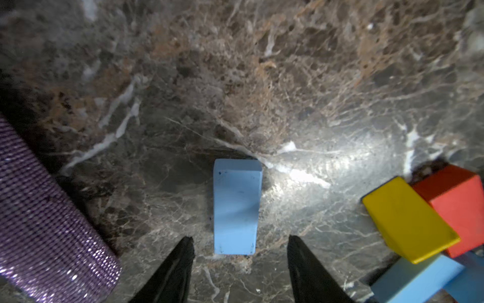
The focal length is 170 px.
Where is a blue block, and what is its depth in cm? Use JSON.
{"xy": [237, 175], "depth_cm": 9.6}
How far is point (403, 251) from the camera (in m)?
0.105
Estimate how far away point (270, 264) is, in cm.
13.9
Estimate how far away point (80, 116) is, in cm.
9.8
